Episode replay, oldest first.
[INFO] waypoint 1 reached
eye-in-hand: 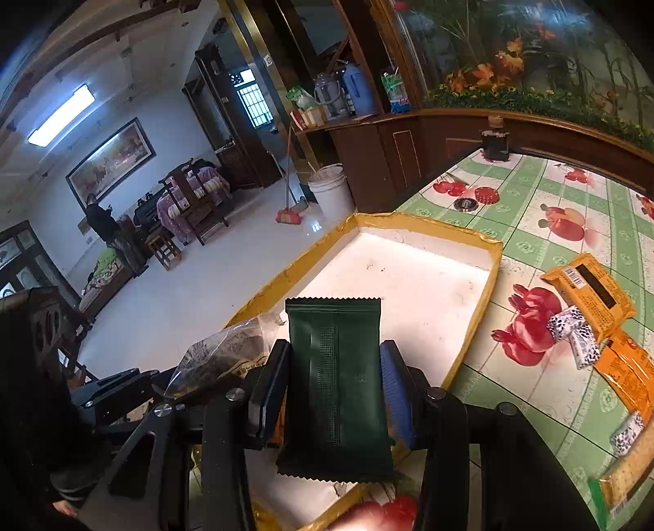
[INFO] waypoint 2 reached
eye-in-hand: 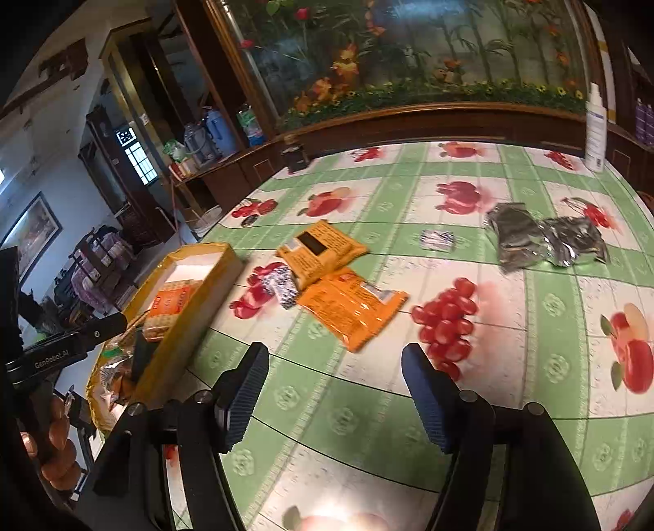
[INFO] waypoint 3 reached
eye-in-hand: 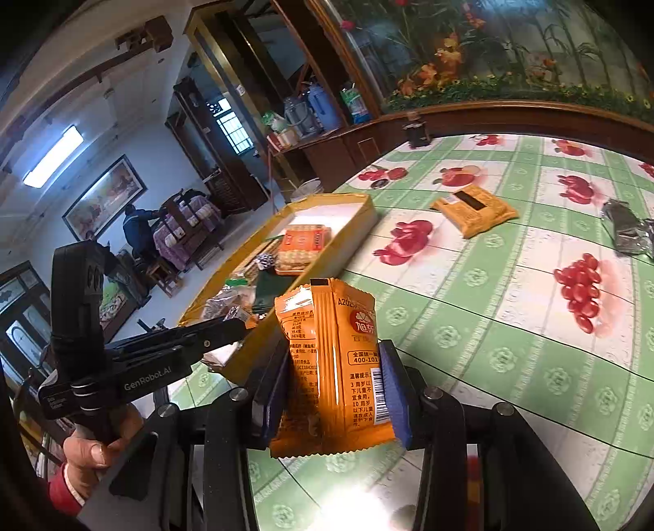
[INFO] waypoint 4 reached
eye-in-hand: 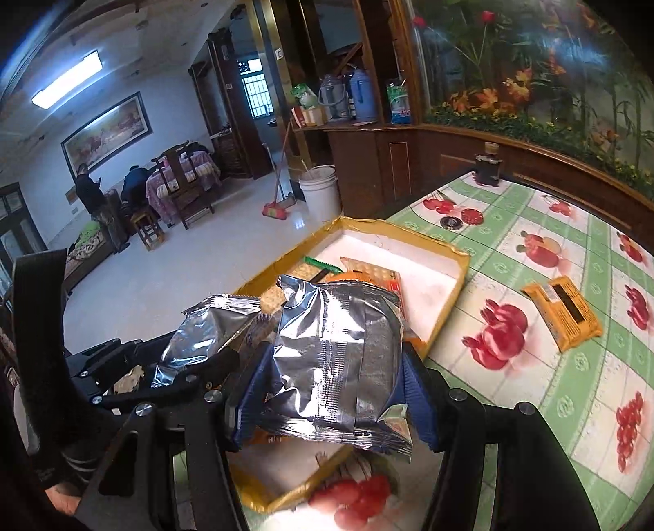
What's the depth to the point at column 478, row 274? That's 27 cm.
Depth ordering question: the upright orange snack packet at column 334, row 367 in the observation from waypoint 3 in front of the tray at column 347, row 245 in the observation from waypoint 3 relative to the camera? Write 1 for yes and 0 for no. 1
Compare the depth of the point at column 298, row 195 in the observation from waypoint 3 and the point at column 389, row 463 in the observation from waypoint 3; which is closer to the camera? The point at column 389, row 463 in the observation from waypoint 3 is closest.
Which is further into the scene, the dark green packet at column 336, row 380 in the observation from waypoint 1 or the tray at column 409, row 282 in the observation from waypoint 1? The tray, I'd say.
